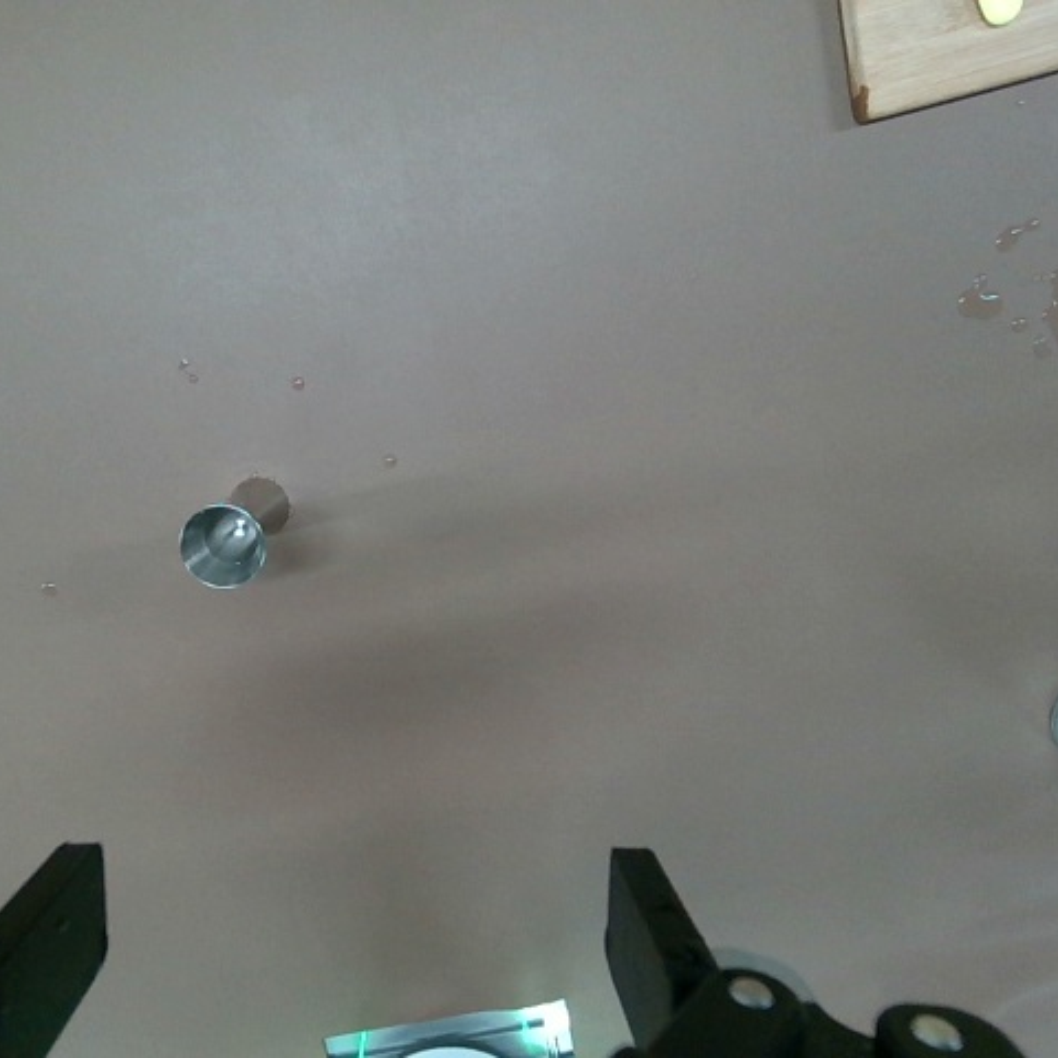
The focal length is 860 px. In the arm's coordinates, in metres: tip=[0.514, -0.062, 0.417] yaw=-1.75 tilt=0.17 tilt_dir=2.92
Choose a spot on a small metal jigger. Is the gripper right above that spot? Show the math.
Small metal jigger: pixel (223, 538)
Going straight down, the gripper lands at: (404, 466)
Gap right in the picture ≈ -0.101 m
Gap up in the picture ≈ -0.020 m
Picture right, in the arm's axes = (cos(yaw), sin(yaw)) = (cos(-1.75), sin(-1.75)) = (-0.178, -0.984)
Picture up, in the arm's axes = (-sin(yaw), cos(yaw)) = (0.984, -0.178)
Move = gap right * picture right + gap up * picture up = -0.101 * (-0.178, -0.984) + (-0.020) * (0.984, -0.178) = (-0.002, 0.103) m
Target = tip + move = (0.514, -0.062) + (-0.002, 0.103) = (0.512, 0.041) m
Distance to move = sqrt((-0.002)^2 + 0.103^2) = 0.103 m
Lined up (within 0.02 m)? 0.103 >= 0.02, so no
